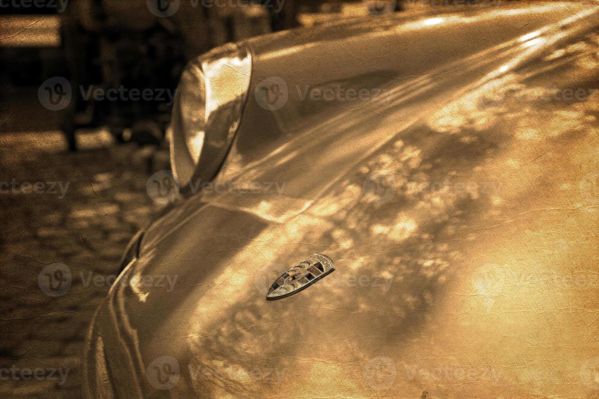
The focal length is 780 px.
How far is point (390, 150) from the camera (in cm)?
88.8
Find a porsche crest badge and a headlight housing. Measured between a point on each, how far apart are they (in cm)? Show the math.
Porsche crest badge: at (300, 276), depth ≈ 82.3 cm
Headlight housing: at (208, 111), depth ≈ 94.8 cm
Gap in the image plane ≈ 21.9 cm
Depth gap = 94.8 - 82.3 = 12.5 cm
Straight-line distance = sqrt(gap in the image plane^2 + depth gap^2) = sqrt(21.9^2 + 12.5^2) = 25.2 cm
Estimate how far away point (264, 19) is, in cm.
113.8
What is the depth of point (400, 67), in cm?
94.2
